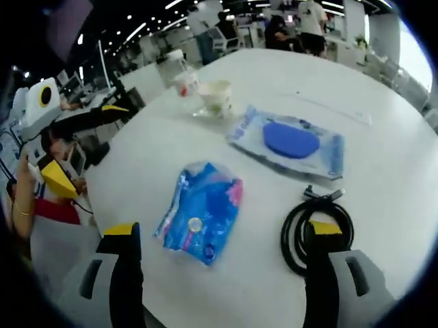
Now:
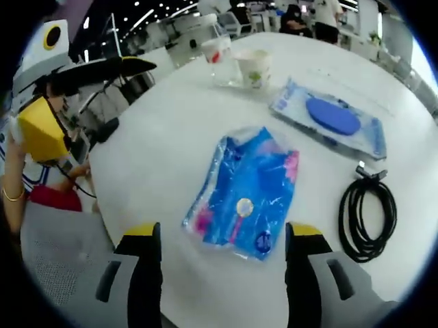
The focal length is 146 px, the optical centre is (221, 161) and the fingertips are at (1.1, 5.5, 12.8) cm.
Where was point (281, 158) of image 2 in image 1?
[226, 186]
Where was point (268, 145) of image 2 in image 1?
[214, 176]
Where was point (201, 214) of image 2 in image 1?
[167, 228]
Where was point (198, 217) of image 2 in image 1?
[165, 230]
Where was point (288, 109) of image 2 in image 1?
[244, 138]
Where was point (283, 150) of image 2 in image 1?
[228, 179]
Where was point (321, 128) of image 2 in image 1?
[272, 155]
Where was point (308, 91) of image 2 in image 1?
[268, 116]
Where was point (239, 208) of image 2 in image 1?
[190, 225]
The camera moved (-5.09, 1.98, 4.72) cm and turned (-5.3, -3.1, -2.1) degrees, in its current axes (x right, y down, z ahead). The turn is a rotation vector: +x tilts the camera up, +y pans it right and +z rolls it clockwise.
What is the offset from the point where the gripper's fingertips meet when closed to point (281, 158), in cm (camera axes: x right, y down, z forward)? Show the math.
Same point in image 1: (226, 186)
Lens distortion: too large to triangulate
Depth ≈ 15.3 cm
Right of the camera ≈ 6.7 cm
Down from the camera ≈ -0.3 cm
Offset = (right, down, depth) − fingertips = (6.7, -0.3, 15.3) − (1.1, 5.5, 12.8) = (5.6, -5.8, 2.5) cm
Is that point where the fingertips would close? no
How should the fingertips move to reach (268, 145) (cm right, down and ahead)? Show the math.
Same point in image 1: (214, 176)
Lens distortion: small
Without the rotation = (214, 176) rotated by (5.3, 3.1, 2.1) degrees = (222, 162)
Shift in x = 222 − 268 = -46 px
Pixels from centre = 222 − 221 = 1 px
Depth = (focal length × move right − pixels from centre × move ahead) / shift = (146 × (-5.09) − 1 × 4.72) / (-46) = (-743.14 − 4.72) / (-46) = -747.86 / (-46) = 16.3 cm
Right of the camera ≈ 5.5 cm
Down from the camera ≈ -1.8 cm
Offset = (right, down, depth) − fingertips = (5.5, -1.8, 16.3) − (1.1, 5.5, 12.8) = (4.4, -7.3, 3.5) cm
Is that point where the fingertips would close? no
